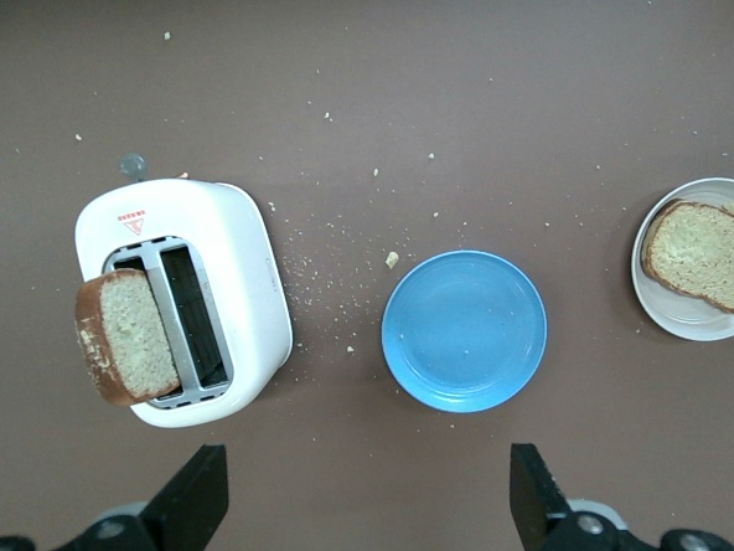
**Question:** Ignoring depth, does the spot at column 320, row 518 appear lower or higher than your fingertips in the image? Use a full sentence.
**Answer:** The spot at column 320, row 518 is lower in the image.

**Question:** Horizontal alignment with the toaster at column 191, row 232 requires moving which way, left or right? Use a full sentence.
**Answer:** To reach the toaster, the hand has to go left.

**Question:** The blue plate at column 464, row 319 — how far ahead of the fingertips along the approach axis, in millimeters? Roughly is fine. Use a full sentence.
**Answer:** The forward distance from the fingertips along the approach axis to the blue plate is 422 mm.

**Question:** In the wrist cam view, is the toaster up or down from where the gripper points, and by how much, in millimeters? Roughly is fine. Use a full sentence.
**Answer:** The vertical component of the toaster's offset from the gripper axis, in the wrist image, is 74 mm up.

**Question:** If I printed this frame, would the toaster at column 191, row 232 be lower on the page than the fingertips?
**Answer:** No.

